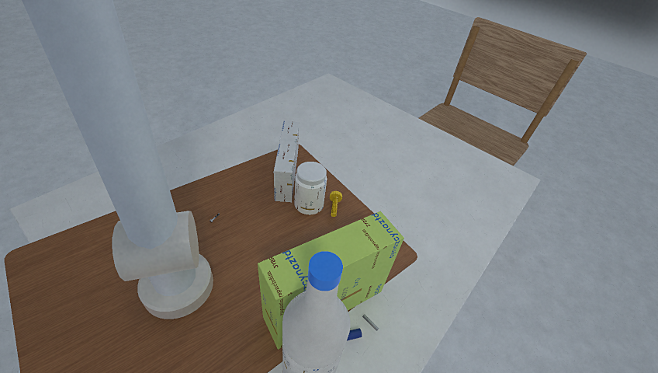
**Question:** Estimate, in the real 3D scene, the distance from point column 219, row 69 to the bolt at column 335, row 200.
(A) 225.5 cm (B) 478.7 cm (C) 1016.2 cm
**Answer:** A

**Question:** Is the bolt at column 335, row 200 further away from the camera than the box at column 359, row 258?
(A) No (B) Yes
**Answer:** B

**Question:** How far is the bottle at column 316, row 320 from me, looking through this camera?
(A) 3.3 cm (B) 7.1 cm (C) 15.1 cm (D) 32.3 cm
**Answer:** D

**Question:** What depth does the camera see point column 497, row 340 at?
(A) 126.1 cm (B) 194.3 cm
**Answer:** A

